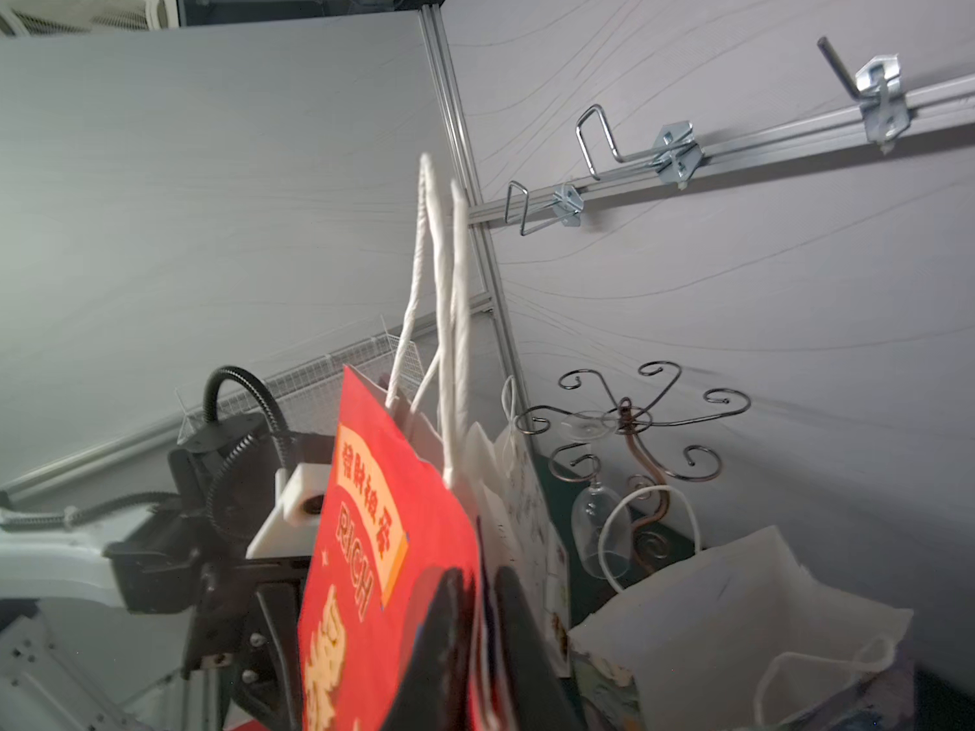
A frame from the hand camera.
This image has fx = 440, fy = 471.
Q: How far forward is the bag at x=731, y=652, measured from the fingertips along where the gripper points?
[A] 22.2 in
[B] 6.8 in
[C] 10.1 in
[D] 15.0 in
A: B
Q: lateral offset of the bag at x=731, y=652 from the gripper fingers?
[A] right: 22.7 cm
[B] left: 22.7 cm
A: A
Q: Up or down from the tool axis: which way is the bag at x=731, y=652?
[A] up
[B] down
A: B
